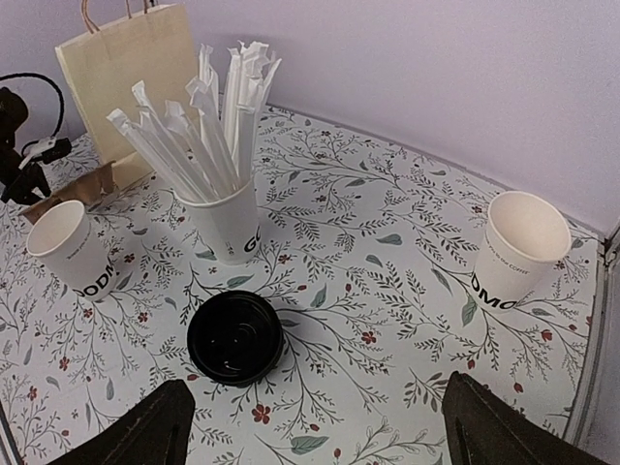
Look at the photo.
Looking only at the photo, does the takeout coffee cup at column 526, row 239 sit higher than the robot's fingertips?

Yes.

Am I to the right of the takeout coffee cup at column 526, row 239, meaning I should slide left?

No.

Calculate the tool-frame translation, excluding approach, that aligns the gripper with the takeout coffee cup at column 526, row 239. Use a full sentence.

Aligning the claw with the takeout coffee cup at column 526, row 239 in the gripper's frame takes 22.2 centimeters to the right and 4.6 centimeters down.

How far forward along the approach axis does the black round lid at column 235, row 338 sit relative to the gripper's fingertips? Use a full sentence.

The gripper's remaining advance to be level with the black round lid at column 235, row 338 is 16.3 centimeters.

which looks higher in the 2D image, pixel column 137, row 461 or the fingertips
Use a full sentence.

In the 2D image, the fingertips appear higher than pixel column 137, row 461.

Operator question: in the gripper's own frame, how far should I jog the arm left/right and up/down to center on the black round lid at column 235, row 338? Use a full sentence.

The sideways and vertical offset from the gripper's axis to the black round lid at column 235, row 338 is 7.2 centimeters to the left and 13.2 centimeters down.

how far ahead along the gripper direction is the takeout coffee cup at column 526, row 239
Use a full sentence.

The approach depth from the fingertips to the takeout coffee cup at column 526, row 239 is about 19.7 centimeters.

